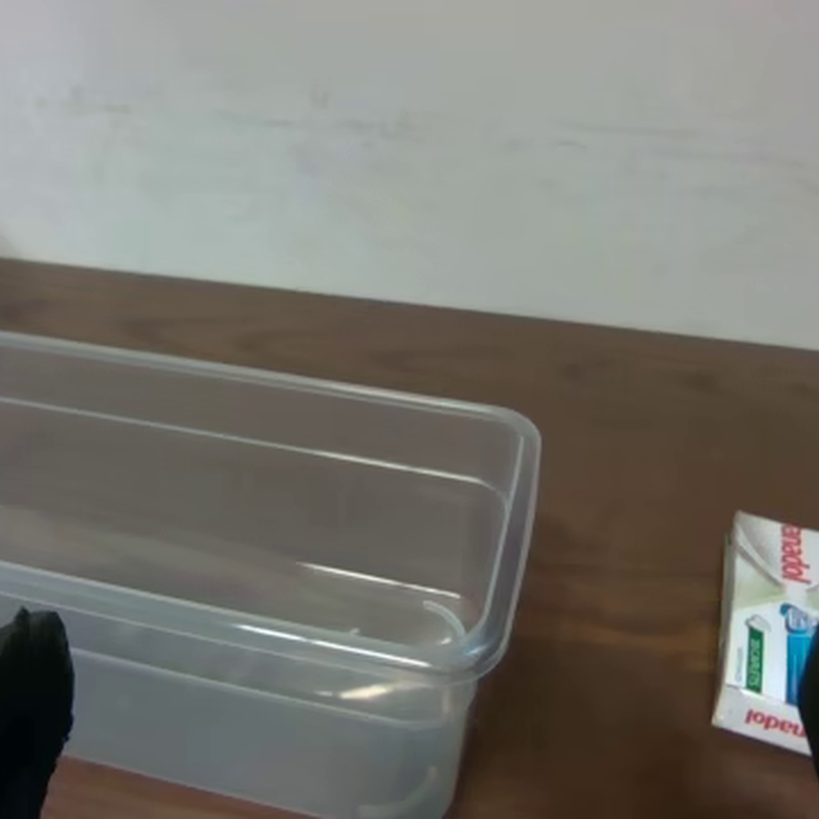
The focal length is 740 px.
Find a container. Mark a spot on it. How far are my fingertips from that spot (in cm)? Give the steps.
Where the fingertips would meet: pixel (433, 677), depth ≈ 9.5 cm
Container: pixel (262, 524), depth ≈ 34.8 cm
Ahead = object depth - fingertip depth = 34.8 - 9.5 = 25.3 cm
Right of the fingertips ≈ -8.1 cm
Down from the fingertips ≈ 2.1 cm
Total distance = √(ahead² + right² + down²) = √(25.3² + (-8.1)² + 2.1²) = 26.6 cm
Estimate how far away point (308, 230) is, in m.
0.620
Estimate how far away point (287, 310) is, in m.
0.610
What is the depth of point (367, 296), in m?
0.640
